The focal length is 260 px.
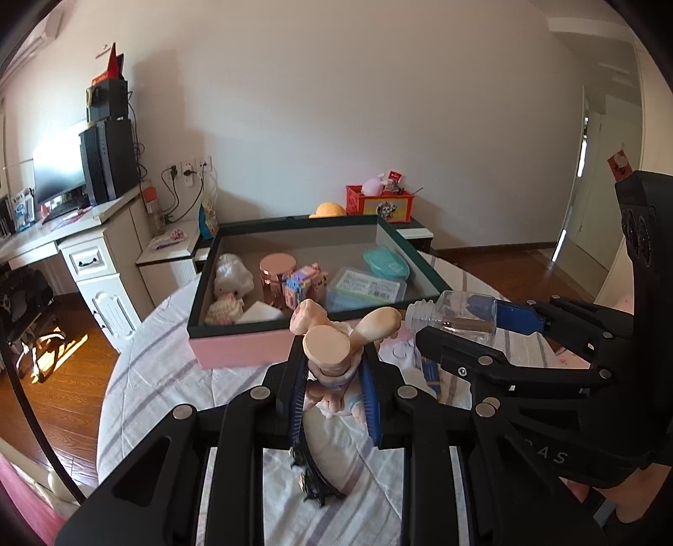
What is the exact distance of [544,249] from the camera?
7.490 feet

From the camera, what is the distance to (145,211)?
3.446 feet

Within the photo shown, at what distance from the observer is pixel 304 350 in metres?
0.10

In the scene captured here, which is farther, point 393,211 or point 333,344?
point 393,211

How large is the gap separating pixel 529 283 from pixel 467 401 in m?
2.11

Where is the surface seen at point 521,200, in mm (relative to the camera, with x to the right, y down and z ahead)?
(1733, -691, 1804)

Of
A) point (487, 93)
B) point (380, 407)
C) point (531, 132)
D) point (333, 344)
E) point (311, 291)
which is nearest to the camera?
point (380, 407)

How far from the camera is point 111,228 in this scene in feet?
2.45

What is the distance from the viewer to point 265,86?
3.340 feet

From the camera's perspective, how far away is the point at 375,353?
104 mm

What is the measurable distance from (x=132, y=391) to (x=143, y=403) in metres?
0.02

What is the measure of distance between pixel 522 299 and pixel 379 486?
1.92 meters

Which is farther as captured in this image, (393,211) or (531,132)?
(531,132)

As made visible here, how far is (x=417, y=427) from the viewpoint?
0.06 m

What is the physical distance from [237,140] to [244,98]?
0.751ft

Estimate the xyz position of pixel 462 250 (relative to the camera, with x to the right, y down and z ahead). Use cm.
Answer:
(109.1, -21.2, 193.5)

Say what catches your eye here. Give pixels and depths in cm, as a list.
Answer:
- doll [332, 357]: 9.4 cm
- pink box [236, 349]: 23.3 cm

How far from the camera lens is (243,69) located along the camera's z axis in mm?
934
